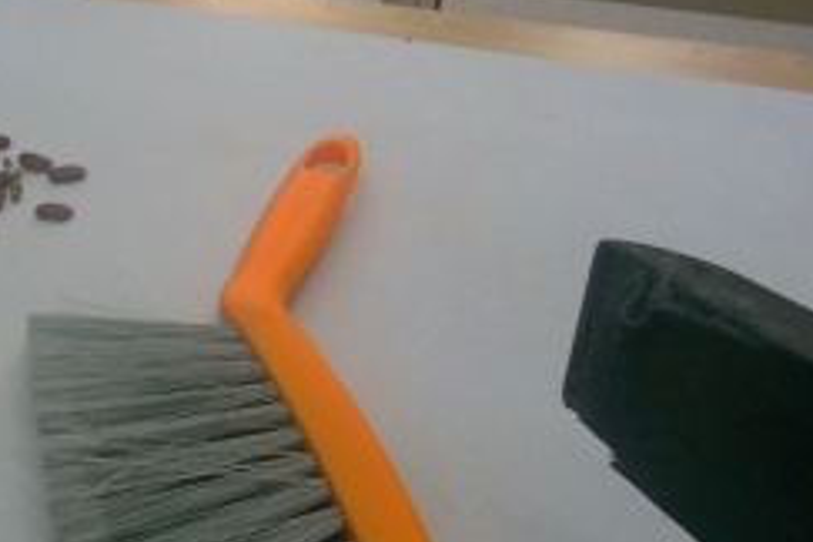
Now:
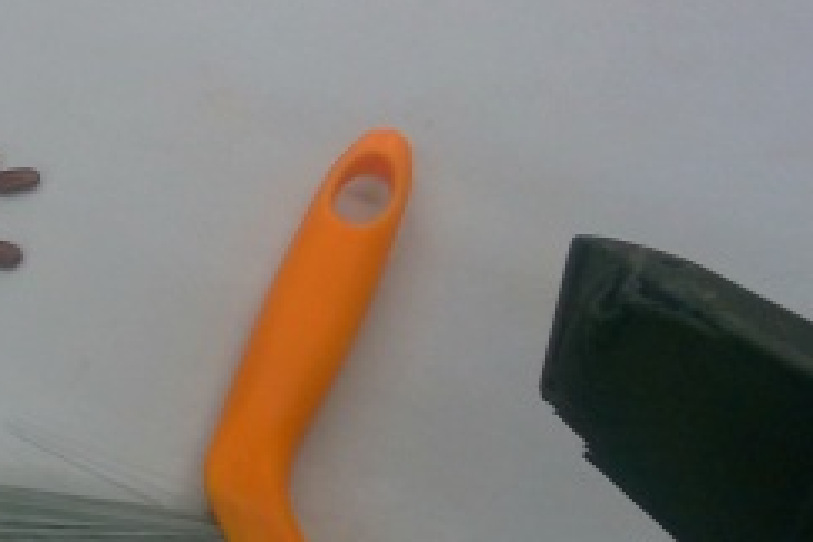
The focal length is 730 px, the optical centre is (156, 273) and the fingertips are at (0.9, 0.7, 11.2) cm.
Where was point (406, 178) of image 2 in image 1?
[357, 157]
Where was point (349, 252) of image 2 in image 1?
[321, 187]
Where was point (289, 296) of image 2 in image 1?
[279, 209]
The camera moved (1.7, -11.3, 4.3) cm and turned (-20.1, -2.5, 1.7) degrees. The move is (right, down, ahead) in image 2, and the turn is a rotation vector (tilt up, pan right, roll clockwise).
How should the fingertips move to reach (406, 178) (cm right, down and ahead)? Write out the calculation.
Same point in image 1: (357, 157)
Lens distortion: small
Without the rotation = (357, 157) rotated by (20.1, 2.5, -1.7) degrees = (413, -146)
Parallax in y = -146 - 178 = -324 px
Pixels from centre = -146 - 273 = -419 px
Depth = (focal length · move down - pixels from centre · move ahead) / parallax = (730 · (-11.3) - (-419) · 4.3) / (-324) = (-8249 - (-1801.7)) / (-324) = -6447.3 / (-324) = 19.9 cm
Right of the camera = (x - centre x) · depth / focal length = (406 - 156) · 19.9 / 730 = 6.8 cm
Down from the camera = (y - centre y) · depth / focal length = (178 - 273) · 19.9 / 730 = -2.6 cm
Offset = (right, down, depth) - fingertips = (6.8, -2.6, 19.9) - (0.9, 0.7, 11.2) = (5.9, -3.3, 8.7) cm
Between the fingers? no
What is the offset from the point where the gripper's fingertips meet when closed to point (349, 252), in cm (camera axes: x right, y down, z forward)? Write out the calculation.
Same point in image 1: (321, 187)
Lens distortion: small
Without the rotation = (321, 187) rotated by (20.1, 2.5, -1.7) degrees = (369, -105)
Parallax in y = -105 - 252 = -357 px
Pixels from centre = -105 - 273 = -378 px
Depth = (focal length · move down - pixels from centre · move ahead) / parallax = (730 · (-11.3) - (-378) · 4.3) / (-357) = (-8249 - (-1625.4)) / (-357) = -6623.6 / (-357) = 18.6 cm
Right of the camera = (x - centre x) · depth / focal length = (349 - 156) · 18.6 / 730 = 4.9 cm
Down from the camera = (y - centre y) · depth / focal length = (252 - 273) · 18.6 / 730 = -0.5 cm
Offset = (right, down, depth) - fingertips = (4.9, -0.5, 18.6) - (0.9, 0.7, 11.2) = (4.0, -1.2, 7.4) cm
Between the fingers? no
